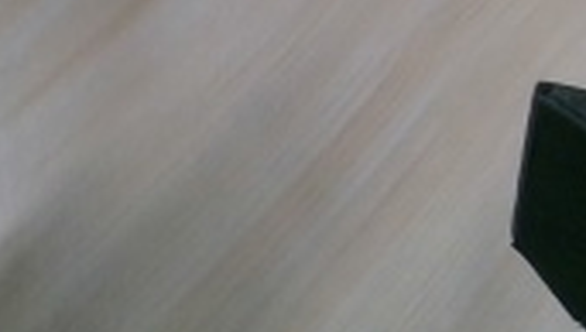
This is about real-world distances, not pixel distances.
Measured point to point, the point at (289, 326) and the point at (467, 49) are 71 mm apart.
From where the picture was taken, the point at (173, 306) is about 131 mm away.
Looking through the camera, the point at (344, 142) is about 150 mm away.
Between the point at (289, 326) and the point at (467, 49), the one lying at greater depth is the point at (467, 49).
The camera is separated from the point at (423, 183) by 152 mm.
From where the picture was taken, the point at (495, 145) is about 159 mm away.
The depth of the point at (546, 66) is 168 mm.
